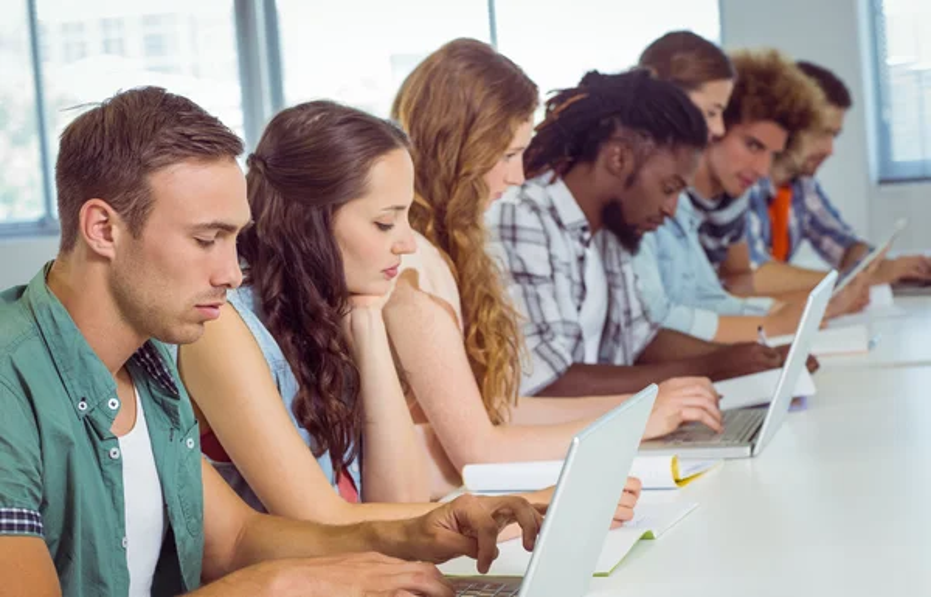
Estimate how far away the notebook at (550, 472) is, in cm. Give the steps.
Edge pixels: (462, 475), (711, 469)
Real span ≈ 32.6 cm
Span in the image = √((711 − 462)² + (475 − 469)²) = 249 px
Focal length ≈ 1270 px
Depth = focal length × real span / span in the image = 1270 × 32.6 / 249 = 166.3 cm
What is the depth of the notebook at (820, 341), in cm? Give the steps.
Edge pixels: (771, 346), (870, 334)
Real span ≈ 23.8 cm
Span in the image = √((870 − 771)² + (346 − 334)²) = 100 px
Depth = focal length × real span / span in the image = 1270 × 23.8 / 100 = 302.3 cm
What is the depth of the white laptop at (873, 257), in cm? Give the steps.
Edge pixels: (906, 221), (832, 297)
Real span ≈ 30.0 cm
Span in the image = √((906 − 832)² + (297 − 221)²) = 106 px
Depth = focal length × real span / span in the image = 1270 × 30.0 / 106 = 359.4 cm
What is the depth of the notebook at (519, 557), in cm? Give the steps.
Edge pixels: (443, 572), (696, 504)
Real span ≈ 28.2 cm
Span in the image = √((696 − 443)² + (572 − 504)²) = 262 px
Depth = focal length × real span / span in the image = 1270 × 28.2 / 262 = 136.7 cm
